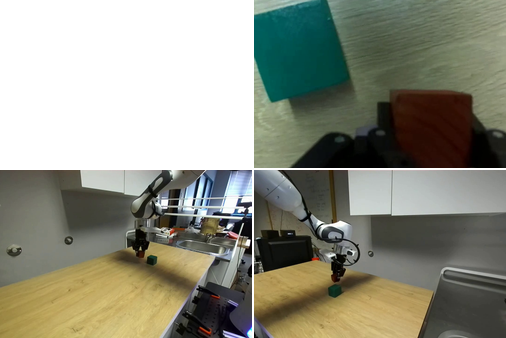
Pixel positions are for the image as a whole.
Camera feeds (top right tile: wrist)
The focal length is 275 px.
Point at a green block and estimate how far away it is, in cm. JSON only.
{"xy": [297, 50], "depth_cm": 15.7}
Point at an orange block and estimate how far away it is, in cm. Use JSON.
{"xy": [432, 132], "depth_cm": 13.8}
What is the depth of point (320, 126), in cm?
21.8
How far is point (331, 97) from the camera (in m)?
0.21
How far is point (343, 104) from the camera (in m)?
0.22
